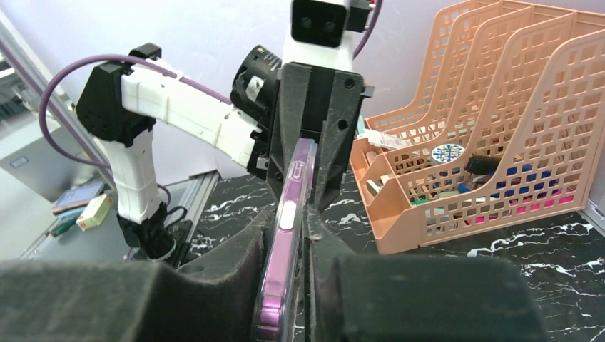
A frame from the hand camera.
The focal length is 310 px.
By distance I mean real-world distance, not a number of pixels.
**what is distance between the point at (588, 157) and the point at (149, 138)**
25.1 inches

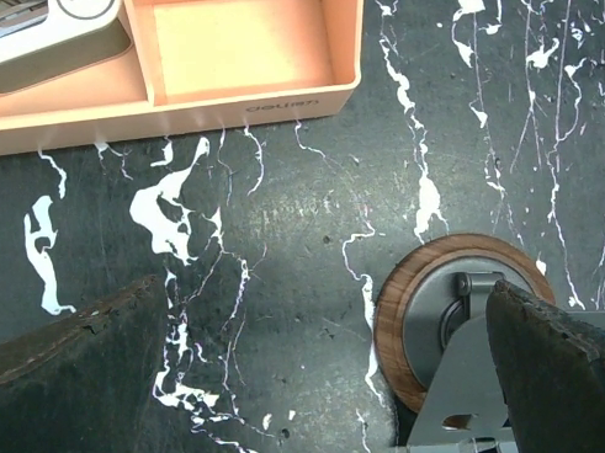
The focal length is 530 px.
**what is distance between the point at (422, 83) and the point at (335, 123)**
1.9 inches

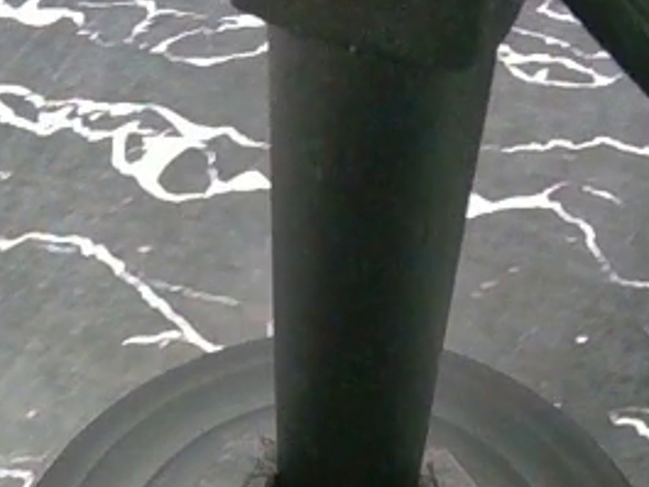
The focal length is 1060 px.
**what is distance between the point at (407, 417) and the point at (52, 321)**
4.8 inches

